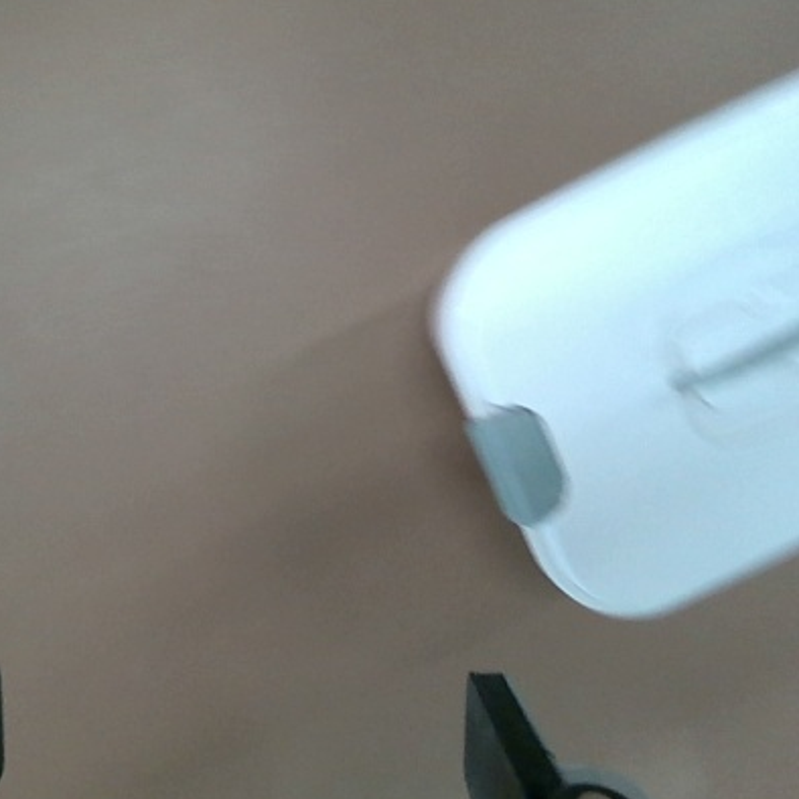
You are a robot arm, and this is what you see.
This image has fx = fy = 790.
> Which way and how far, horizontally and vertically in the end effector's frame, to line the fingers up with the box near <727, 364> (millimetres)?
right 252 mm; up 54 mm
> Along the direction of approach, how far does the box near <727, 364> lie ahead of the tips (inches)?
about 10.7 in
